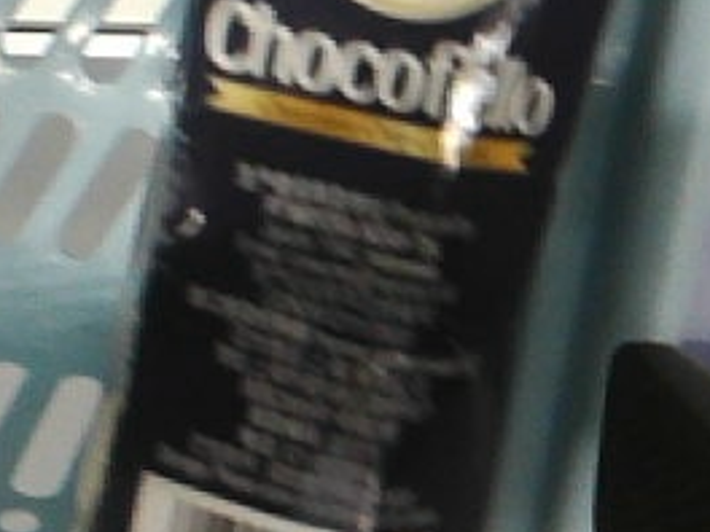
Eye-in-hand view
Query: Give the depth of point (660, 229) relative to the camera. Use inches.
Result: ~5.1 in
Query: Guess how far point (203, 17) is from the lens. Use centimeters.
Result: ~12.3 cm
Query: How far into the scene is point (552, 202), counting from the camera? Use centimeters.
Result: ~13.1 cm
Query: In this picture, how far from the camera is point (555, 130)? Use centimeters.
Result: ~12.8 cm
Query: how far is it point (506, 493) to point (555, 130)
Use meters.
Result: ~0.039 m
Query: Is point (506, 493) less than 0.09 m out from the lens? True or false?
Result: false
